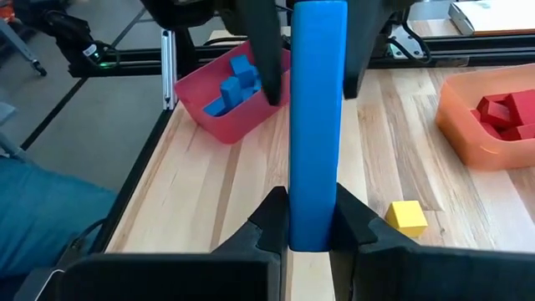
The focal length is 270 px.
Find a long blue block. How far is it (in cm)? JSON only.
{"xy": [318, 38], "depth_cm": 7.6}
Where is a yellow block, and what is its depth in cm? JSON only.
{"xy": [405, 217], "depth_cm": 28.6}
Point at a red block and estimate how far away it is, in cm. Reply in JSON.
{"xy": [521, 99], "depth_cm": 35.5}
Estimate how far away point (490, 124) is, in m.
0.369
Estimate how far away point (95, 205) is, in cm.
62.4
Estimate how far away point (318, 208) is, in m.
0.085
